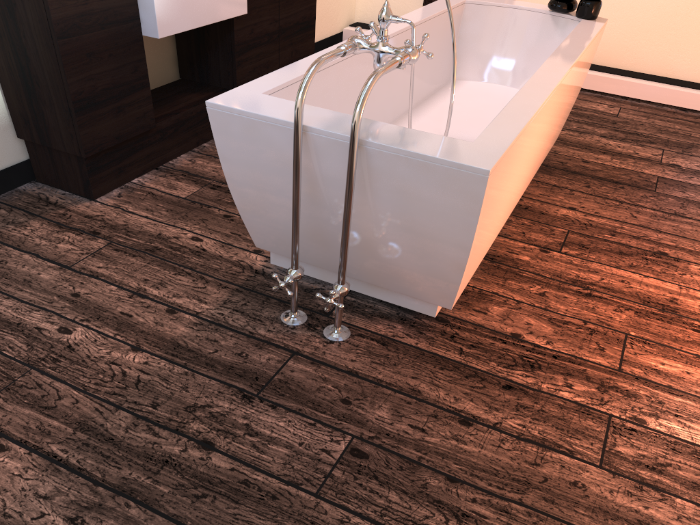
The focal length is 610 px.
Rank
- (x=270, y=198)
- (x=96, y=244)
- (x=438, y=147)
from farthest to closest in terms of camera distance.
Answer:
(x=96, y=244)
(x=270, y=198)
(x=438, y=147)

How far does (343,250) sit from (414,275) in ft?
0.86

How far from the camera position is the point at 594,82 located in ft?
13.6

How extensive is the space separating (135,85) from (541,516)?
2.17 metres

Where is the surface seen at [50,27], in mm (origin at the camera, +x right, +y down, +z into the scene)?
(-1020, -884, 2061)

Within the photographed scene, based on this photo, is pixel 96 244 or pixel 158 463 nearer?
pixel 158 463

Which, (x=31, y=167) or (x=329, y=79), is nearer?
(x=329, y=79)

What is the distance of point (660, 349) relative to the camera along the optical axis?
1.97 m

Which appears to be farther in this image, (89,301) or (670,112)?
(670,112)

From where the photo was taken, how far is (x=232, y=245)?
2.31 m

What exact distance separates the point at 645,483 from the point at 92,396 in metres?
1.48

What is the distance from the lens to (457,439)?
162 centimetres

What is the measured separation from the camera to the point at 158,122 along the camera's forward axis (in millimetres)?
2713

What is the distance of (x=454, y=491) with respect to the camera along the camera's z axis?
4.91ft

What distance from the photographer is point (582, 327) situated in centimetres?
204

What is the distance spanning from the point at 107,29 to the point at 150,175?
2.17ft

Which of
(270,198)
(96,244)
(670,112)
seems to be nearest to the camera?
(270,198)

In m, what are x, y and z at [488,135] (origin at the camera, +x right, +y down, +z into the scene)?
(0.36, -0.40, 1.58)

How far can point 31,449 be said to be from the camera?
1504 millimetres

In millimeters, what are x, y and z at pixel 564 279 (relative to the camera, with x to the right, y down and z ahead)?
(804, -25, 2265)

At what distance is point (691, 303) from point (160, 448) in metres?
1.87

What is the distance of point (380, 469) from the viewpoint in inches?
60.3

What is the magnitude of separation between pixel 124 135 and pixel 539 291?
5.82 ft
